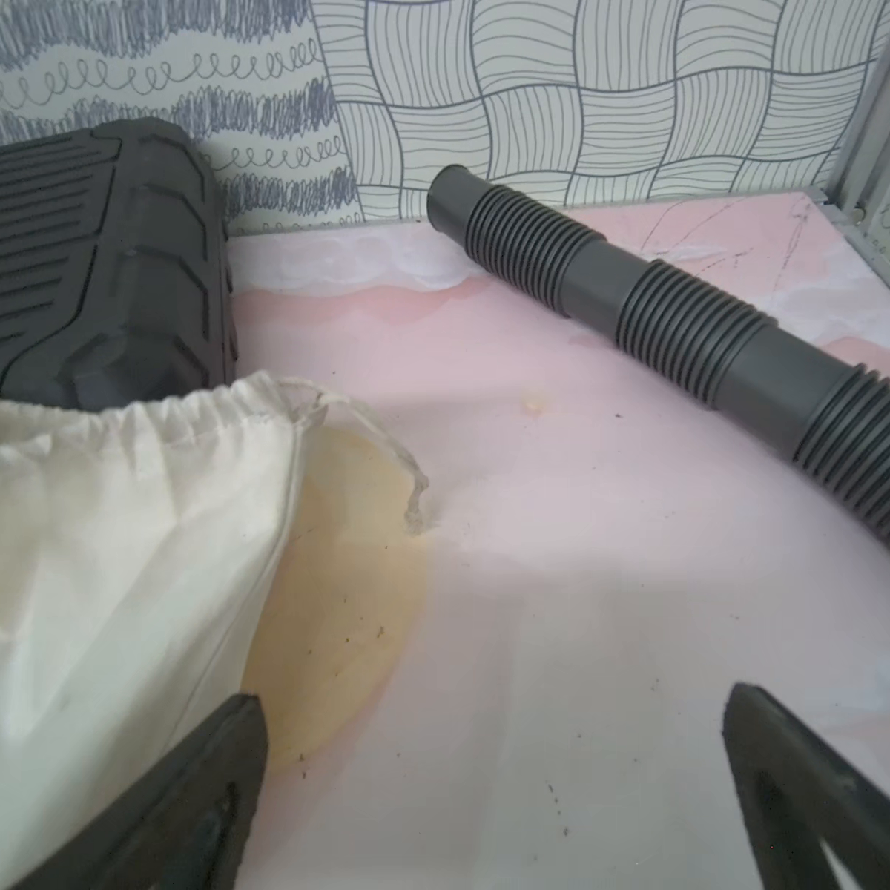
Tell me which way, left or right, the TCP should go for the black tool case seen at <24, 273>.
Left
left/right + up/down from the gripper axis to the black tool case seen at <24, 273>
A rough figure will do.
Left 8 inches, then up 2 inches
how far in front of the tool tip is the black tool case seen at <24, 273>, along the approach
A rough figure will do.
About 6 inches
